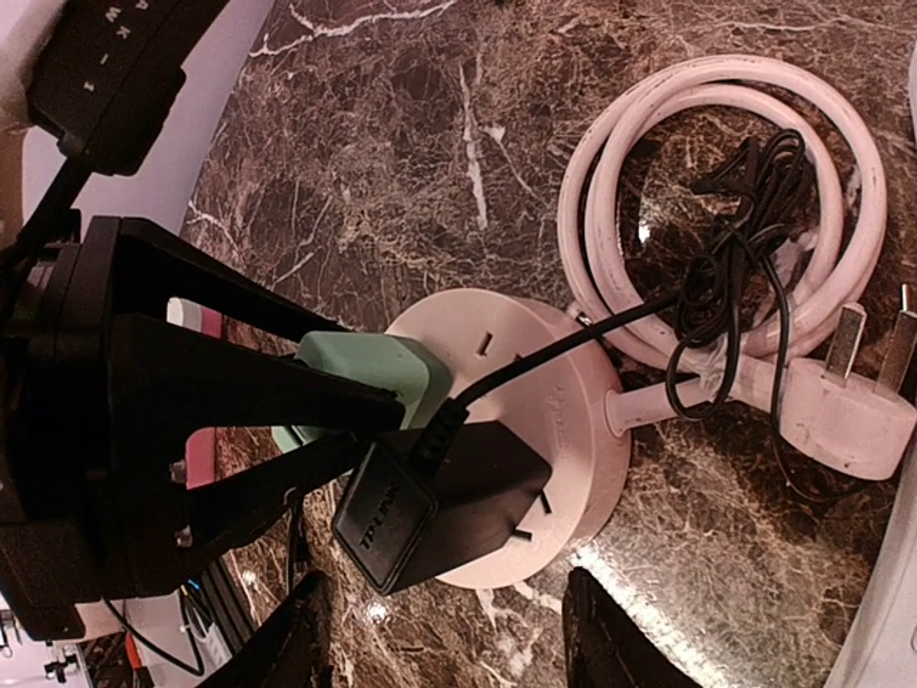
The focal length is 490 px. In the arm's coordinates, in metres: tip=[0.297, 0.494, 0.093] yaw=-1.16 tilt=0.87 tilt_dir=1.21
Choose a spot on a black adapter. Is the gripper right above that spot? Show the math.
Black adapter: at (409, 526)
Where the gripper would land: (554, 543)
Error right in the picture ≈ -0.011 m
Error up in the picture ≈ 0.013 m
Picture right, in the arm's axes = (cos(yaw), sin(yaw)) = (cos(-1.16), sin(-1.16)) = (0.399, -0.917)
Picture up, in the arm's axes = (-sin(yaw), cos(yaw)) = (0.917, 0.399)
Move = error right × picture right + error up × picture up = -0.011 × (0.399, -0.917) + 0.013 × (0.917, 0.399) = (0.008, 0.015) m
New position = tip + move = (0.297, 0.494) + (0.008, 0.015) = (0.305, 0.509) m
Distance to move = √(0.008² + 0.015²) = 0.017 m
Lined up (within 0.02 m)? 0.017 < 0.02, so yes
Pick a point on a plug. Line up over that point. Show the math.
Plug: at (848, 422)
Where the gripper would land: (554, 543)
Error right in the picture ≈ 0.078 m
Error up in the picture ≈ 0.033 m
Picture right, in the arm's axes = (cos(yaw), sin(yaw)) = (cos(-1.16), sin(-1.16)) = (0.399, -0.917)
Picture up, in the arm's axes = (-sin(yaw), cos(yaw)) = (0.917, 0.399)
Move = error right × picture right + error up × picture up = 0.078 × (0.399, -0.917) + 0.033 × (0.917, 0.399) = (0.061, -0.058) m
New position = tip + move = (0.297, 0.494) + (0.061, -0.058) = (0.358, 0.436) m
Distance to move = √(0.061² + (-0.058)²) = 0.084 m
Lined up before moving (within 0.02 m)? 0.084 ≥ 0.02, so no
